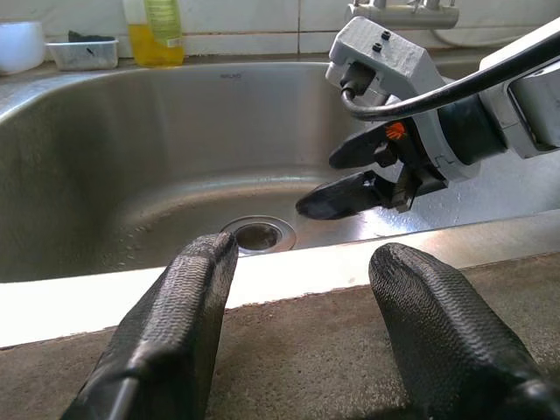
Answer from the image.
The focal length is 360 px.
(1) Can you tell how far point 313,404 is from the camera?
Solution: 8.1 centimeters from the camera.
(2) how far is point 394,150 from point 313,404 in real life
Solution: Roughly 16.8 centimeters.
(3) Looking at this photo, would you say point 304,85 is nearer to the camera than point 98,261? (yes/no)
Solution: no
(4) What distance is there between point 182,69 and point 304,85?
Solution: I'd say 16.9 centimeters.
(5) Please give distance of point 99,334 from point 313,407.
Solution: 6.0 centimeters or so.
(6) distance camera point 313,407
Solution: Looks like 8.0 centimeters.
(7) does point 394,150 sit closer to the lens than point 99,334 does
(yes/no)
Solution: no
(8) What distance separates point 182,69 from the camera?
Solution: Point 182,69 sits about 47.9 centimeters away.
